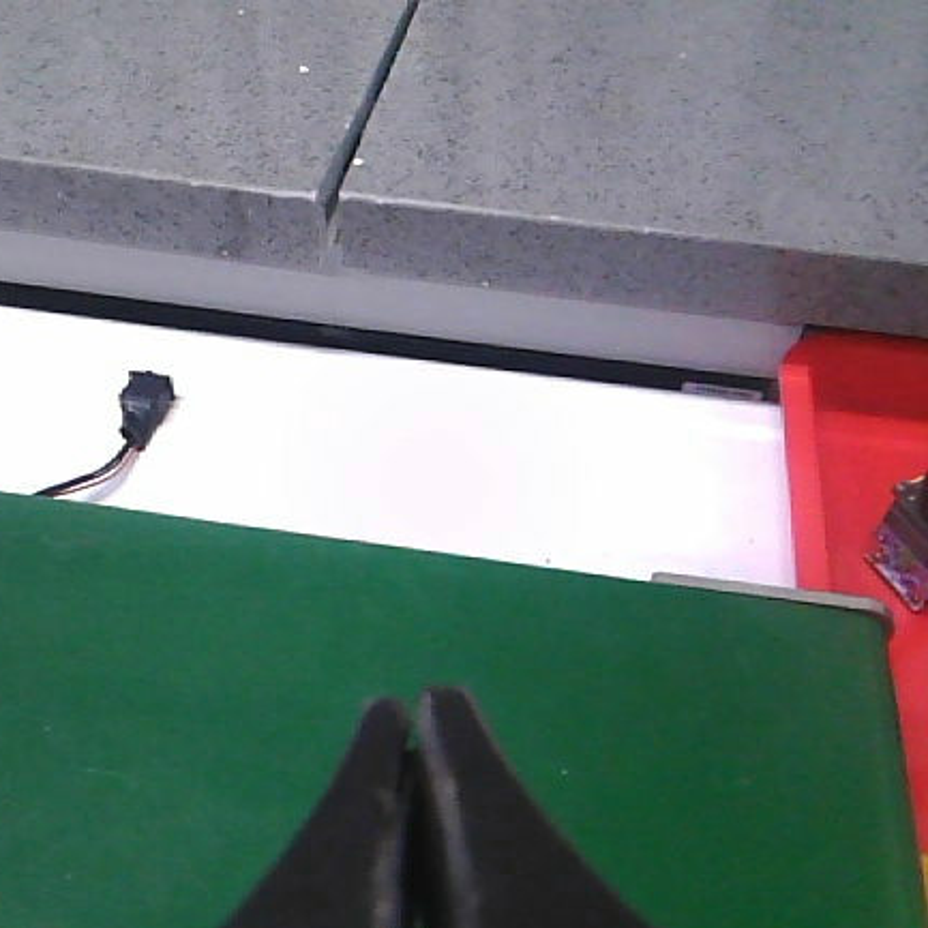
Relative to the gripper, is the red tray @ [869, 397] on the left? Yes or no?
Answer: no
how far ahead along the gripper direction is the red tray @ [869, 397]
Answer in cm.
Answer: 38.4
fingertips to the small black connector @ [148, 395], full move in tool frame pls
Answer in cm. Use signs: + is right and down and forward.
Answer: (-12.8, 6.2, 38.3)
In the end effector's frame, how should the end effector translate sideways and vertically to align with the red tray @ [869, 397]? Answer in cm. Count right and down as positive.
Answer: (21.0, 6.3)
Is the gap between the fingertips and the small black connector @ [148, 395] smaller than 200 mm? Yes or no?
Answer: no
